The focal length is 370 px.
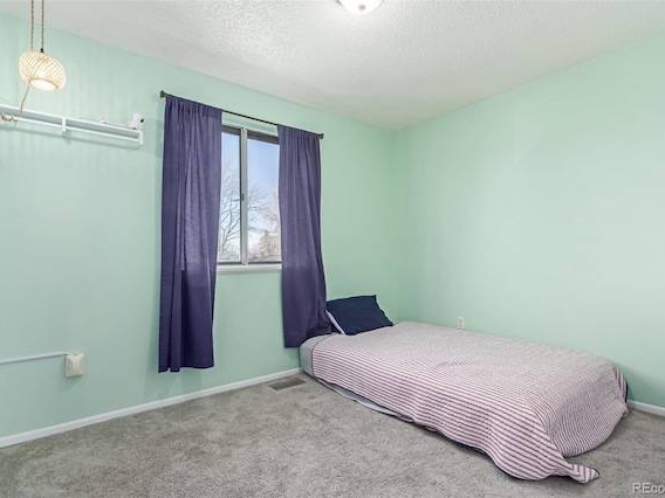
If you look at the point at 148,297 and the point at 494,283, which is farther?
the point at 494,283

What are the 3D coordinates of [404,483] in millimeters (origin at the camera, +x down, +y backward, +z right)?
(1071, -1694, 329)

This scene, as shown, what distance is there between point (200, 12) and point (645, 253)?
313 centimetres

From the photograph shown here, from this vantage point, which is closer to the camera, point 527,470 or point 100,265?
point 527,470

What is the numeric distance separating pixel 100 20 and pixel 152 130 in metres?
0.67

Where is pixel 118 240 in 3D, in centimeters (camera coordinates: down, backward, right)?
(-6, -244, -140)

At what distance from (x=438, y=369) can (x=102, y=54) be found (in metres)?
2.96

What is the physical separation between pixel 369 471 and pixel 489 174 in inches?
102

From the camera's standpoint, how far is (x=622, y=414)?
2233mm

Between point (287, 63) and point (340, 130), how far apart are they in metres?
1.11

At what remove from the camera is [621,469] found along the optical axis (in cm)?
176

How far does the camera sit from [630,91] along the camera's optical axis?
2.49 meters

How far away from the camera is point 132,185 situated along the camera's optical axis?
98.6 inches

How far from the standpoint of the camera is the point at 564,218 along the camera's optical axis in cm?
280

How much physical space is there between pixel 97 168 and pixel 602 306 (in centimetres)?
353

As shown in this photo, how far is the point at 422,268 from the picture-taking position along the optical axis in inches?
154

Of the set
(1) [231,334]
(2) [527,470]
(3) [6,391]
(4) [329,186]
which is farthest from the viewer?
(4) [329,186]

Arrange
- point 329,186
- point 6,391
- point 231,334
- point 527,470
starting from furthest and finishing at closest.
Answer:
point 329,186
point 231,334
point 6,391
point 527,470

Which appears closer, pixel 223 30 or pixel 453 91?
pixel 223 30

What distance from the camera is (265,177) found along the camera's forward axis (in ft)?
10.7

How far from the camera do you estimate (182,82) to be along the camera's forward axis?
274 cm

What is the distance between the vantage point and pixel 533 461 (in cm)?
167

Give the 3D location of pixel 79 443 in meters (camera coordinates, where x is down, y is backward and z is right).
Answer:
(1.08, -2.07, -1.41)
